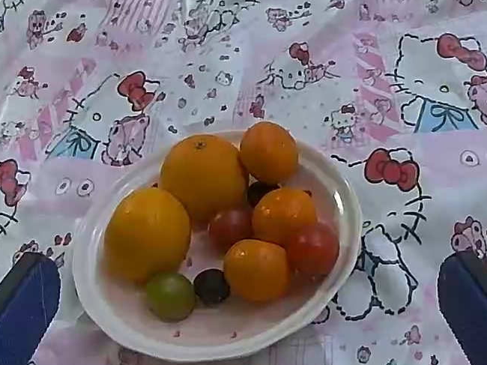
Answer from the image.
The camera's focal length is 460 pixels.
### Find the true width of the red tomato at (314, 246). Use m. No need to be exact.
Roughly 0.03 metres.

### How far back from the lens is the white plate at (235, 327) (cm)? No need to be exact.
Estimated at 26 centimetres.

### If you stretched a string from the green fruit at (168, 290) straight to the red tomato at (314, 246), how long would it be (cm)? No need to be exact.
Estimated: 9 centimetres.

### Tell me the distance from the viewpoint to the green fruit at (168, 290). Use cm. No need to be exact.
The depth is 27 centimetres.

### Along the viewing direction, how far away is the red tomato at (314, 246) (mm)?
Maybe 260 millimetres.

